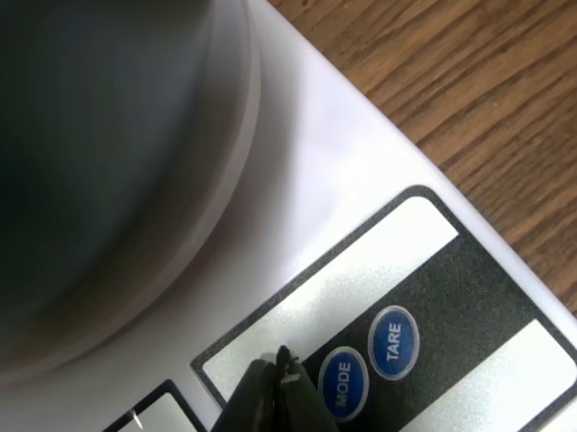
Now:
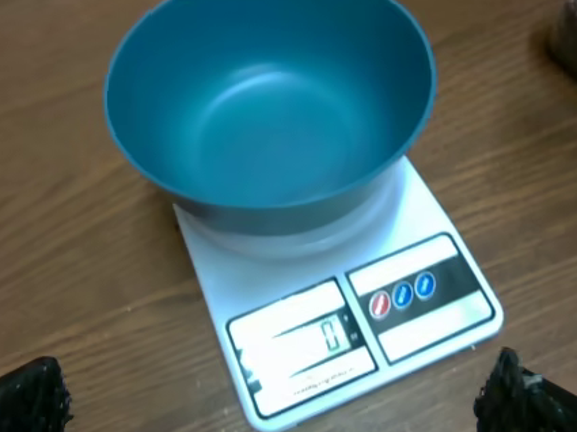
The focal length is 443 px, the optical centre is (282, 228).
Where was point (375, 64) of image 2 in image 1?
out of view
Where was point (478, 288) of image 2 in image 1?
[530, 313]
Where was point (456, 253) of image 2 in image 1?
[455, 234]
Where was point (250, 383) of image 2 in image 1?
out of view
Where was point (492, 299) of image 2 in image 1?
[570, 333]
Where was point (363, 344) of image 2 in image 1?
out of view
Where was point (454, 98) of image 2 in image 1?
out of view
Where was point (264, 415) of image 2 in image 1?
out of view
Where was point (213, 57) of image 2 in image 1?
out of view
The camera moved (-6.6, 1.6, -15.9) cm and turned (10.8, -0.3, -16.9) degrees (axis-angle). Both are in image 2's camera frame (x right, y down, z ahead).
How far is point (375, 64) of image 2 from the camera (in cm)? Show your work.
Match in image 1: out of view, so can't triangulate
Depth by eye: about 26.3 cm
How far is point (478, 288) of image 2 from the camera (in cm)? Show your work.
Match in image 1: (530, 313)
Lens distortion: small
Corrected for the turn = (530, 313) rotated by (-10.8, 0.3, 16.9) degrees = (500, 479)
Disparity in y = 479 - 288 = 191 px
Pixels from centre = 479 - 228 = 251 px
Depth = (focal length * move down - pixels from centre * move ahead) / disparity = (443 * 1.6 - 251 * (-15.9)) / 191 = (708.8 - (-3990.9)) / 191 = 4699.7 / 191 = 24.6 cm
